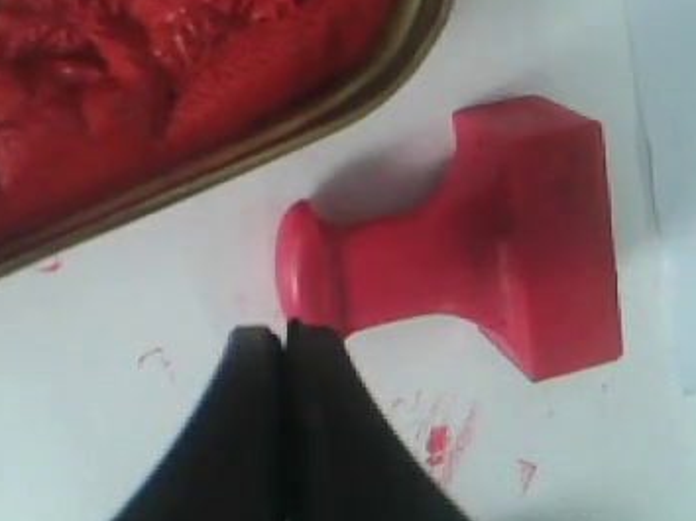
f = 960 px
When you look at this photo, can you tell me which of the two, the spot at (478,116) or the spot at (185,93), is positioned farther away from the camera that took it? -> The spot at (478,116).
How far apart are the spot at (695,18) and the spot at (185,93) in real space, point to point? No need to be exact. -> 101 mm.
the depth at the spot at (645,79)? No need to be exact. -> 181 mm.
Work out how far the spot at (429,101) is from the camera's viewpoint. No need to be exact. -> 164 mm.
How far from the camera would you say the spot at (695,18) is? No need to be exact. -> 182 mm.
